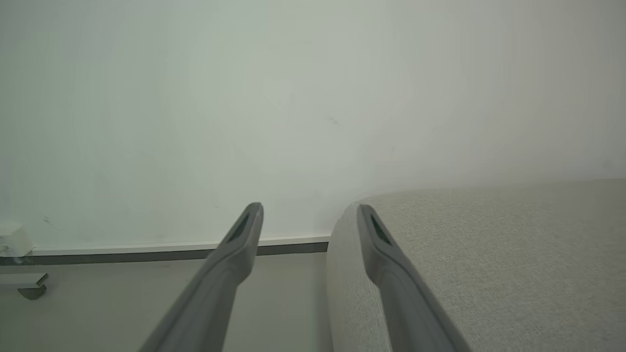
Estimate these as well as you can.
how far away is the surface at <86, 331> from the camera in this shot
I need it in centimeters. No need to be exact.
About 59 cm
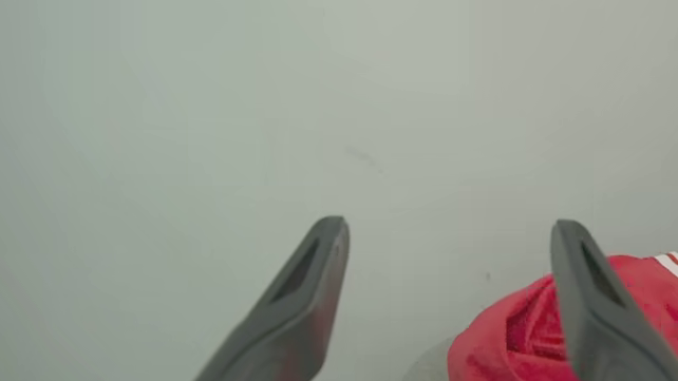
how far away is the surface at <508, 35> from the camera in this shot
I need it in centimeters. No need to be exact.
About 56 cm
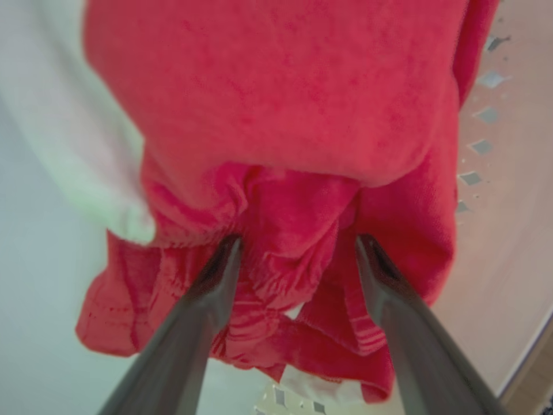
how far away is the surface at <491, 142> from the camera in this shot
I need it in centimeters. No need to be exact.
About 10 cm
